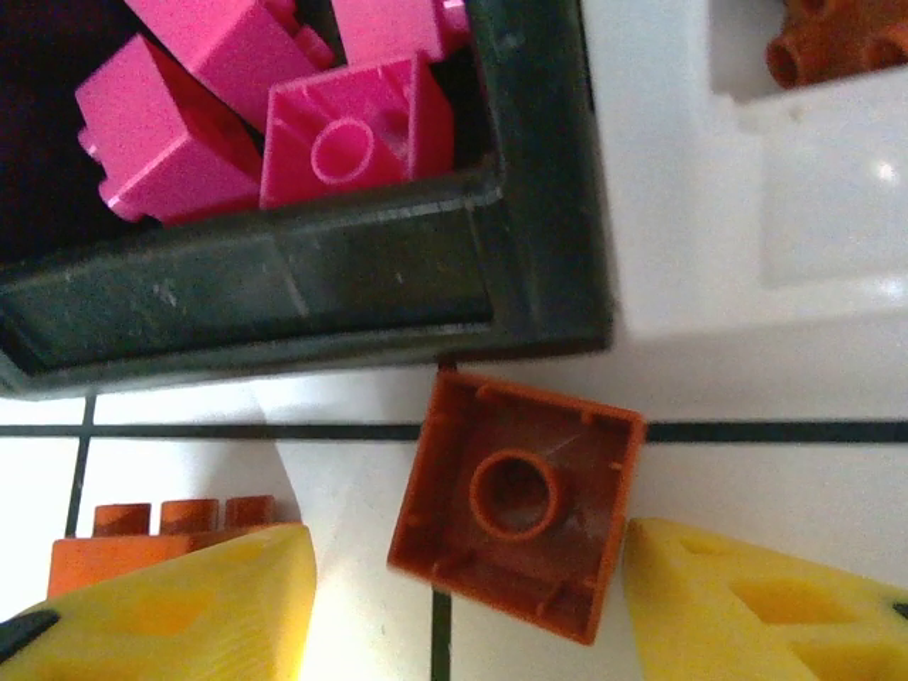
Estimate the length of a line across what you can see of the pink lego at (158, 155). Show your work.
Real span ≈ 3.2 cm
Edges: (108, 206), (215, 98)
Span in pixels = √((215 - 108)² + (206 - 98)²) = 152 px
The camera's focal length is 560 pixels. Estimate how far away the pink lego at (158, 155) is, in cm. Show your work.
Distance from the camera = focal length × real span / span in pixels = 560 × 3.2 / 152 = 11.8 cm
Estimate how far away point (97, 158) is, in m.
0.11
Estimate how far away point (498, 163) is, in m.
0.06
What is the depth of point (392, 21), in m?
0.10
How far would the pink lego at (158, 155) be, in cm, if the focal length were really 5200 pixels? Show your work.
Distance from the camera = focal length × real span / span in pixels = 5200 × 3.2 / 152 = 109.5 cm
